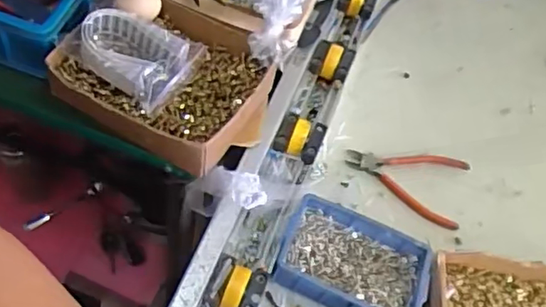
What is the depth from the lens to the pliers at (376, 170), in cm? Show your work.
Opposite edges: (351, 149), (465, 171)
Real size parallel to the image plane ≈ 14.7 cm
Apparent size = √((465 - 351)² + (171 - 149)²) = 116 px
Focal length ≈ 550 px
Depth = focal length · real size / apparent size = 550 · 14.7 / 116 = 69.7 cm
